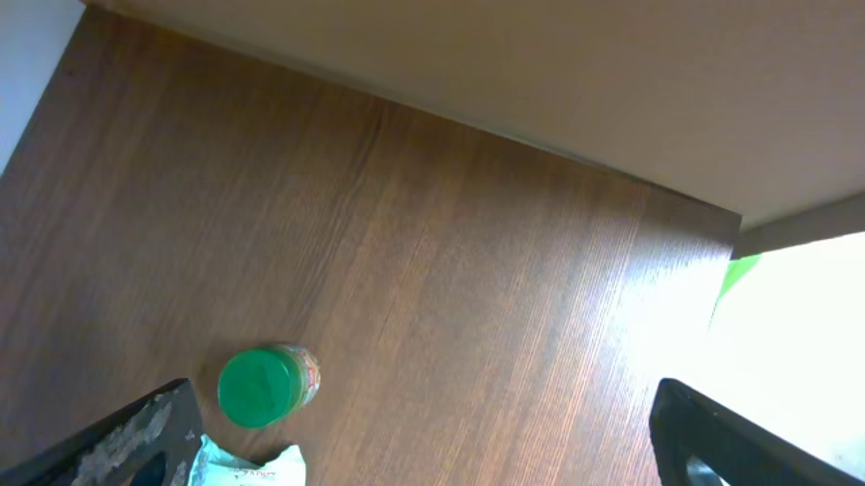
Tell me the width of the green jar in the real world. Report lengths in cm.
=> 6.3 cm
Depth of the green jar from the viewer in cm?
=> 37.3 cm
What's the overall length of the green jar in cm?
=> 9.1 cm
